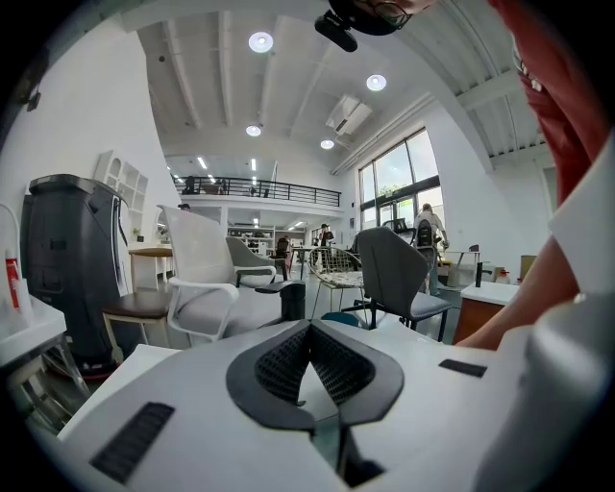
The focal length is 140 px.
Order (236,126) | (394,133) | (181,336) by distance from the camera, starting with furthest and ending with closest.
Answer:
1. (236,126)
2. (394,133)
3. (181,336)

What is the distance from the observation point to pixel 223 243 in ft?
2.862

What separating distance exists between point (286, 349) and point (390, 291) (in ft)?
2.274

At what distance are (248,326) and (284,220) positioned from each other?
558.6 cm

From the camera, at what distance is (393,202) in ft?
13.000

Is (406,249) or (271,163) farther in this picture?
(271,163)

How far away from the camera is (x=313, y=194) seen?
5.537 m

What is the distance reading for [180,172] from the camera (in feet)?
13.142

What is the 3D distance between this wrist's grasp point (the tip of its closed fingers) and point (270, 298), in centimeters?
67.7

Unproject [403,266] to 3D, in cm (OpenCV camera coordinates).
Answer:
(40.1, 7.1, 53.7)

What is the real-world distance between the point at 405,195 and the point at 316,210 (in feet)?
10.408

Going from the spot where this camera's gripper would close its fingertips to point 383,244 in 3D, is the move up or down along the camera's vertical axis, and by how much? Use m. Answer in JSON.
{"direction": "up", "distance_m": 0.076}

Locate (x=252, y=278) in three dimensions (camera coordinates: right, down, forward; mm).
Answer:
(-429, 228, 1106)

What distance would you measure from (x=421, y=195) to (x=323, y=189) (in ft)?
11.567

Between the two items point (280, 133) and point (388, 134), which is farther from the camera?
point (280, 133)

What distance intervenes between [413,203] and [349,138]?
10.518ft

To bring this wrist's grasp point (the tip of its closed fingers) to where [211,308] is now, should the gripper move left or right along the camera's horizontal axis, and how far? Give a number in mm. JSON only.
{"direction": "left", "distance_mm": 392}

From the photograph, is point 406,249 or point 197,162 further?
point 197,162

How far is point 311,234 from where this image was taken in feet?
20.402

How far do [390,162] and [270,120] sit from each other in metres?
4.170

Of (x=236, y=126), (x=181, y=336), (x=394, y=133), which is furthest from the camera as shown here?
(x=236, y=126)

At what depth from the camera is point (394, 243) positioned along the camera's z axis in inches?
21.67

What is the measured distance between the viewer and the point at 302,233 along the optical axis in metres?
6.279

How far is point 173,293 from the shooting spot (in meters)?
0.441

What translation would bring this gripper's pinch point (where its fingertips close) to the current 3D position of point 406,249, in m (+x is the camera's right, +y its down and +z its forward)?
(0.397, -0.054, 0.409)

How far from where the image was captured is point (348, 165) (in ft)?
16.545

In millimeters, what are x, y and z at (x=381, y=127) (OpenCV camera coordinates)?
(2076, -3364, 3033)
